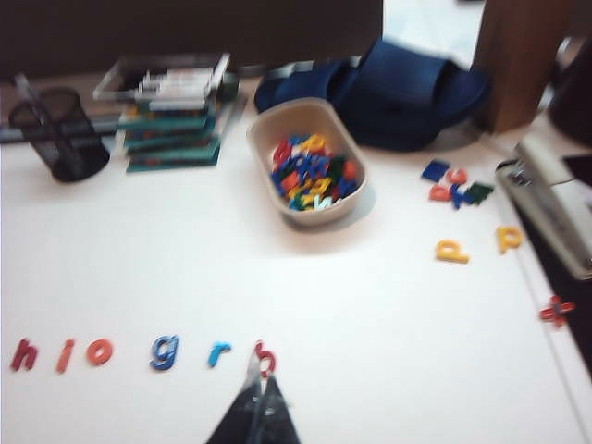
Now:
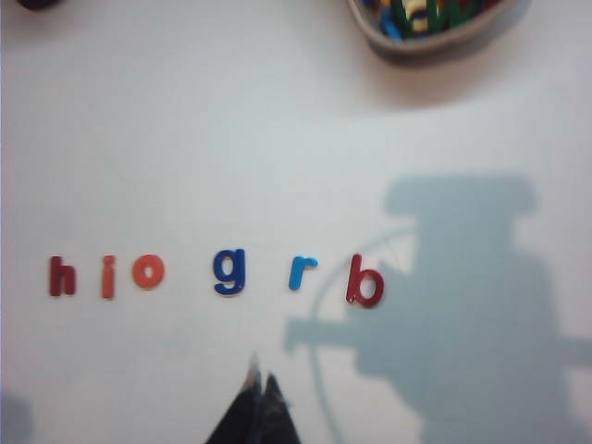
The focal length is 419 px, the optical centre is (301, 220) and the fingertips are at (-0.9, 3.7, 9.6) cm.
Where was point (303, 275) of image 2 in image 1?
[219, 356]
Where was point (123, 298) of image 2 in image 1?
[75, 372]
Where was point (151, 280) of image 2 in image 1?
[101, 359]
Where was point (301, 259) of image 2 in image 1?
[219, 345]
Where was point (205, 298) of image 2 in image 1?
[143, 372]
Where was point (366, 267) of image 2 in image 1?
[265, 349]
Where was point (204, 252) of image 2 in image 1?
[146, 338]
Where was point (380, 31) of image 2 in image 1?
[286, 207]
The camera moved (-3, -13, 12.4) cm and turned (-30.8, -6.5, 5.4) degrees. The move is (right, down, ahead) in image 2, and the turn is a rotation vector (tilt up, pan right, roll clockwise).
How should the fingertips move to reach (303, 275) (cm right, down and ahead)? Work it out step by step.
Same point in image 1: (219, 356)
Lens distortion: small
Corrected for the turn = (219, 356) rotated by (30.8, 6.5, -5.4) degrees = (272, 129)
Parallax in y = 129 - 275 = -146 px
Pixels from centre = 129 - 220 = -91 px
Depth = (focal length · move down - pixels from centre · move ahead) / parallax = (419 · (-13) - (-91) · 12.4) / (-146) = (-5447 - (-1128.4)) / (-146) = -4318.6 / (-146) = 29.6 cm
Right of the camera = (x - centre x) · depth / focal length = (303 - 301) · 29.6 / 419 = 0.1 cm
Down from the camera = (y - centre y) · depth / focal length = (275 - 220) · 29.6 / 419 = 3.9 cm
Offset = (right, down, depth) - fingertips = (0.1, 3.9, 29.6) - (-0.9, 3.7, 9.6) = (1.0, 0.2, 20.0) cm
Between the fingers? no
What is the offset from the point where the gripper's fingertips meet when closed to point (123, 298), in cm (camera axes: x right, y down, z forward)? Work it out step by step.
Same point in image 1: (75, 372)
Lens distortion: small
Corrected for the turn = (75, 372) rotated by (30.8, 6.5, -5.4) degrees = (147, 155)
Parallax in y = 155 - 298 = -143 px
Pixels from centre = 155 - 220 = -65 px
Depth = (focal length · move down - pixels from centre · move ahead) / parallax = (419 · (-13) - (-65) · 12.4) / (-143) = (-5447 - (-806)) / (-143) = -4641 / (-143) = 32.5 cm
Right of the camera ≈ -13.6 cm
Down from the camera ≈ 6.0 cm
Offset = (right, down, depth) - fingertips = (-13.6, 6.0, 32.5) - (-0.9, 3.7, 9.6) = (-12.7, 2.3, 22.9) cm
Between the fingers? no
